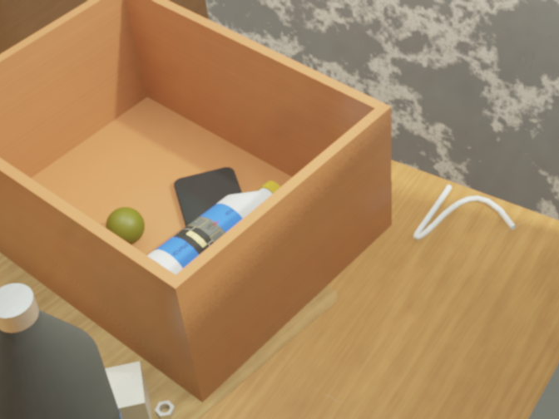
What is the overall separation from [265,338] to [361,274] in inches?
5.19

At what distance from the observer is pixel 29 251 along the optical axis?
1.08 m

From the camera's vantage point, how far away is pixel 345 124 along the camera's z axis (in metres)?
1.07

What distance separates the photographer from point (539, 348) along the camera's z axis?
3.294ft

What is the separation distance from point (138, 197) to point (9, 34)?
1.78 meters

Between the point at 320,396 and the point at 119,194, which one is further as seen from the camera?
the point at 119,194

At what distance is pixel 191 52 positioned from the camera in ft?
3.92

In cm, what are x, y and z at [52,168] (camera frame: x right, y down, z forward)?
(-27.4, -5.0, 124.8)

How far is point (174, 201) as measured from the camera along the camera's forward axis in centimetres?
118.9

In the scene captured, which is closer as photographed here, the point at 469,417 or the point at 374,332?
the point at 469,417

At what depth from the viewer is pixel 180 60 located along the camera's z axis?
4.009 ft

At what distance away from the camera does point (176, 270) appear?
1.02 meters

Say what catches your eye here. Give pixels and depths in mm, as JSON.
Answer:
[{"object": "ball", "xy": [126, 224], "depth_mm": 1117}, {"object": "nut", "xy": [165, 406], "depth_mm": 988}]

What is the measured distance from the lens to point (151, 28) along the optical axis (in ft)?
4.02

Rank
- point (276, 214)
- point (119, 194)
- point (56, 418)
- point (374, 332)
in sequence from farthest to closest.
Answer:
1. point (119, 194)
2. point (374, 332)
3. point (276, 214)
4. point (56, 418)

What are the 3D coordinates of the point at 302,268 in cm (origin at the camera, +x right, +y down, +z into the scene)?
(2.3, 6.0, 102.7)

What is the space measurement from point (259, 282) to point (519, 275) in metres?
0.29

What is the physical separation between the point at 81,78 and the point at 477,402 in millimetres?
603
